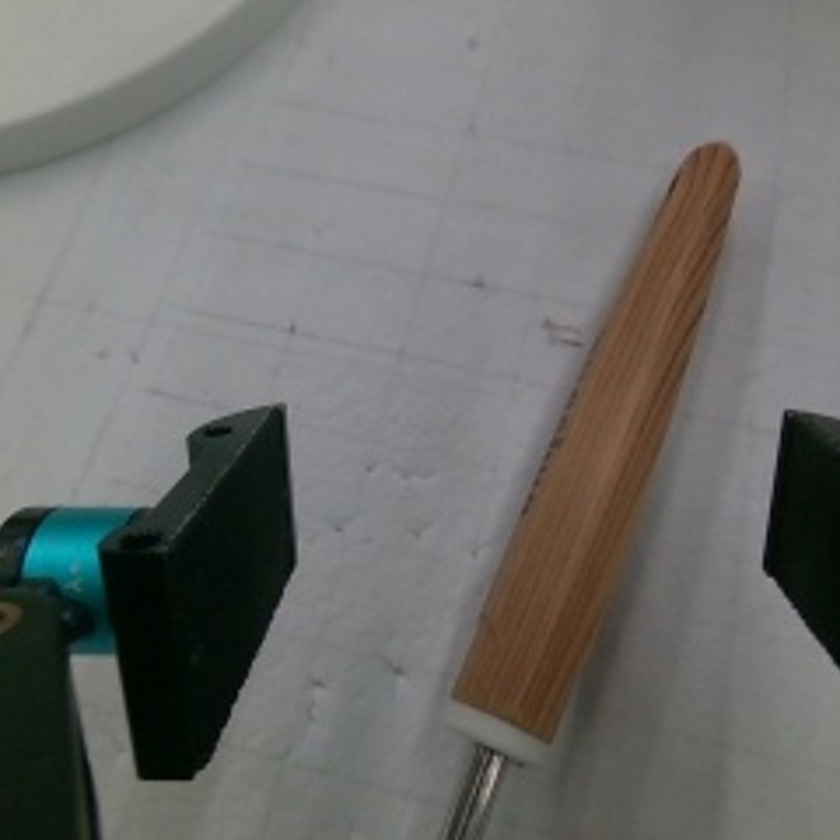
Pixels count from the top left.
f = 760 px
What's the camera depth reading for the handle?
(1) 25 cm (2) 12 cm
(2) 12 cm
